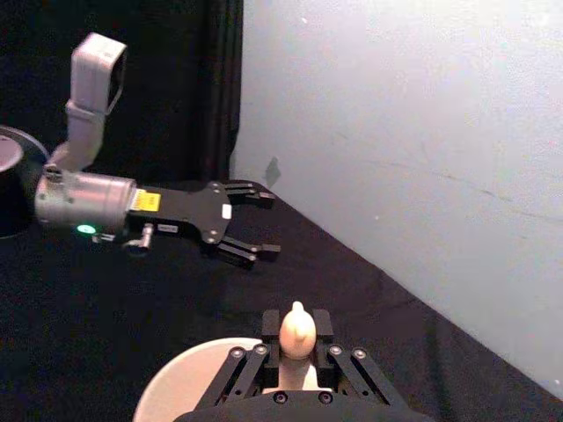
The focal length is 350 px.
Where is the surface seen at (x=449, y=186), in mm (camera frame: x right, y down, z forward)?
(221, -32, 447)

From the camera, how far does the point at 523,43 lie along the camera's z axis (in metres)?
0.362

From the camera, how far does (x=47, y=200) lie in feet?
0.982

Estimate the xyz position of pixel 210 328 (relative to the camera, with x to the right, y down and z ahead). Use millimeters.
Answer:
(-78, 133, 393)

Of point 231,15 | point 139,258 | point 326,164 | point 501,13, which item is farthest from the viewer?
point 231,15

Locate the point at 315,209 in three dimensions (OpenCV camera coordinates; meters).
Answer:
(0.071, -0.003, 0.691)

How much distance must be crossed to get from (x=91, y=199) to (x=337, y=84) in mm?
454

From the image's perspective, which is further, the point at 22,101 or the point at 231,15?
the point at 231,15

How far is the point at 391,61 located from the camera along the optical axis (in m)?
0.505

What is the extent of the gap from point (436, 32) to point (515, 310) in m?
0.355

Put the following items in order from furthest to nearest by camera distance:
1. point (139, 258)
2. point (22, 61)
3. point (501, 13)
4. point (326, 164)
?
point (22, 61) → point (326, 164) → point (139, 258) → point (501, 13)

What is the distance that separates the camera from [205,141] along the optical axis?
36.95 inches

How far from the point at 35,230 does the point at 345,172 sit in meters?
0.509

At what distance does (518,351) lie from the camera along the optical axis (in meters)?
0.393

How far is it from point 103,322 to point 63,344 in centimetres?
4.3

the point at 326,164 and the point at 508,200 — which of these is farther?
the point at 326,164

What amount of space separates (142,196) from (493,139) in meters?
0.391

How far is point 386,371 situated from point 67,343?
32.8cm

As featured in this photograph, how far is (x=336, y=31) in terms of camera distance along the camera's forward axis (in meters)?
0.595

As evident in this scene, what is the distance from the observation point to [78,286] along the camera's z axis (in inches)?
16.83

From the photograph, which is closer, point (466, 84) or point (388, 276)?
point (466, 84)

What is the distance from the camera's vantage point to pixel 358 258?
57.8cm

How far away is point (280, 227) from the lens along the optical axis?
652 mm
